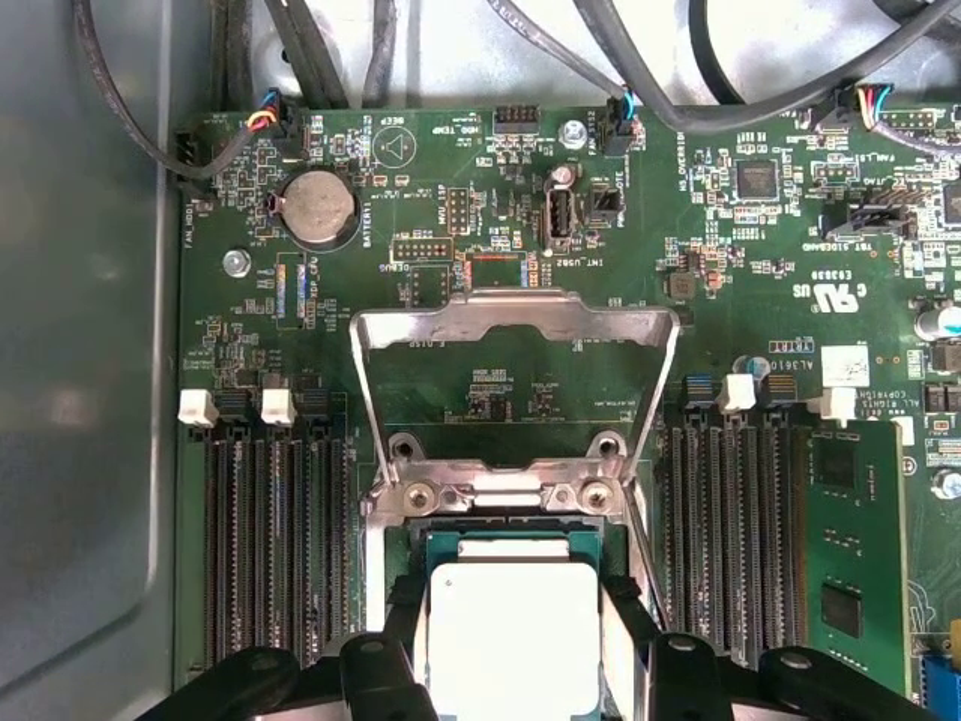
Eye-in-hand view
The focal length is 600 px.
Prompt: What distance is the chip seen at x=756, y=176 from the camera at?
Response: Close to 16.6 cm.

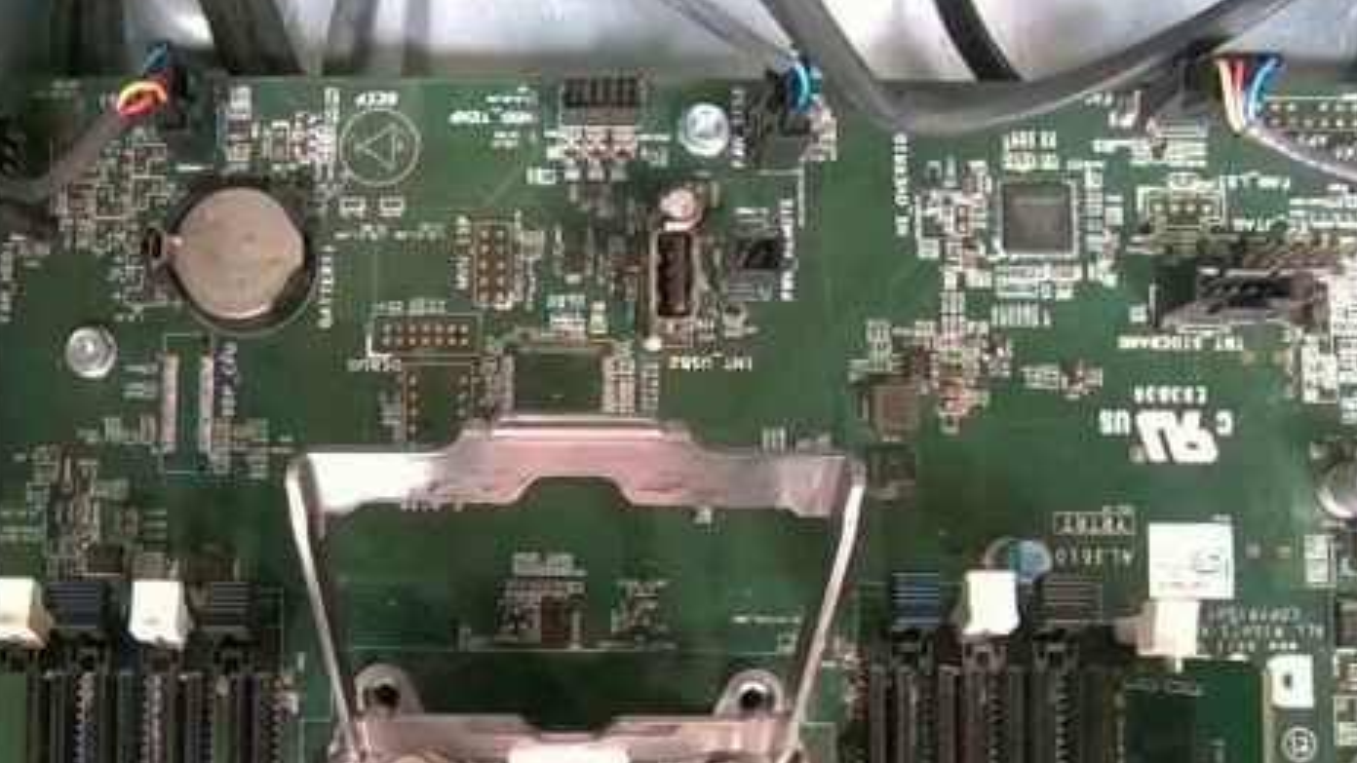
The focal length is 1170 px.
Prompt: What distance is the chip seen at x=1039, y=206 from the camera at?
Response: Close to 17.8 cm.

